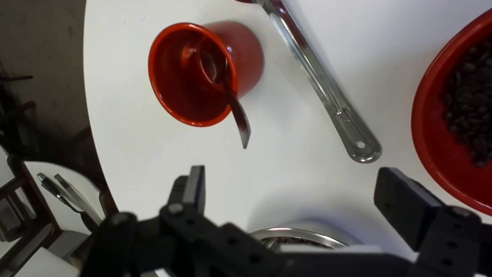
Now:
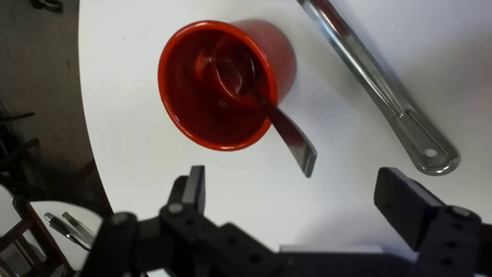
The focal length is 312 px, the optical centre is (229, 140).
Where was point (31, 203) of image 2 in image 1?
[25, 162]
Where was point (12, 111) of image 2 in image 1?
[11, 72]
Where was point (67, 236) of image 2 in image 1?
[58, 197]
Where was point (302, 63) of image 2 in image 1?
[268, 62]
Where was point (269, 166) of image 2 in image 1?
[237, 144]
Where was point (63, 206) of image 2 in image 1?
[55, 167]
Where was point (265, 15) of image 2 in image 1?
[242, 19]
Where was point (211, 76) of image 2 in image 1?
[195, 64]
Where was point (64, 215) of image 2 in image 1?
[56, 176]
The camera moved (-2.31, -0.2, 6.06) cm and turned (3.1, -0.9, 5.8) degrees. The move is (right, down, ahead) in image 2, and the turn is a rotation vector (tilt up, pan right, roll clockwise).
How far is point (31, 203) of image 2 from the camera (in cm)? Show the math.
In image 1: (25, 162)
Lens distortion: small
Without the rotation = (25, 162) rotated by (-3.1, 0.9, -5.8) degrees = (35, 199)
Shift in x = 35 − 31 = 4 px, too small to triangulate
Estimated depth ≈ 115.3 cm
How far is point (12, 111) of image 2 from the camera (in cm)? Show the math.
In image 1: (11, 72)
Lens distortion: small
Without the rotation = (11, 72) rotated by (-3.1, 0.9, -5.8) degrees = (15, 112)
Shift in x = 15 − 12 = 3 px, too small to triangulate
Estimated depth ≈ 167.1 cm
